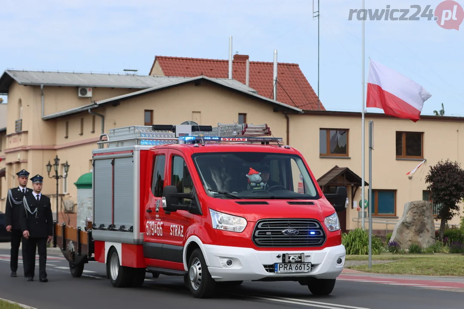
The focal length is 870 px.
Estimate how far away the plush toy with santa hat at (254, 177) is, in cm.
1279.7
